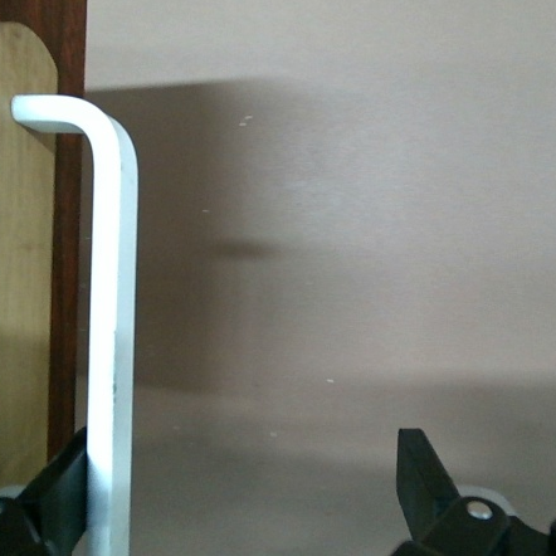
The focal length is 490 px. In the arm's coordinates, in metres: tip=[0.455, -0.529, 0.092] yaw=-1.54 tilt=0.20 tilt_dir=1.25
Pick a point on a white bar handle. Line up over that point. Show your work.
White bar handle: at (40, 112)
Where the gripper would land: (303, 369)
Offset right in the picture ≈ -0.052 m
Offset up in the picture ≈ 0.105 m
Picture right, in the arm's axes = (cos(yaw), sin(yaw)) = (cos(-1.54), sin(-1.54)) = (0.031, -1.000)
Picture up, in the arm's axes = (-sin(yaw), cos(yaw)) = (1.000, 0.031)
Move = offset right × picture right + offset up × picture up = -0.052 × (0.031, -1.000) + 0.105 × (1.000, 0.031) = (0.103, 0.055) m
Target = tip + move = (0.455, -0.529) + (0.103, 0.055) = (0.558, -0.474) m
Distance to move = √(0.103² + 0.055²) = 0.117 m
Lined up before the move (within 0.02 m)? 0.117 ≥ 0.02, so no
